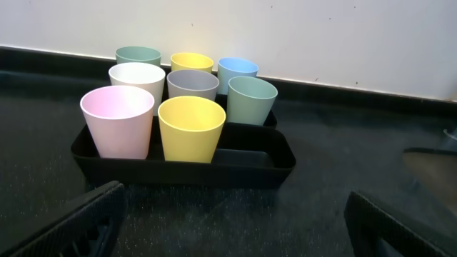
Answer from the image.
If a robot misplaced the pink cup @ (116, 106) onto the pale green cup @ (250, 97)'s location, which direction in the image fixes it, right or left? left
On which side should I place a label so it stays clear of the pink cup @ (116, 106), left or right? right
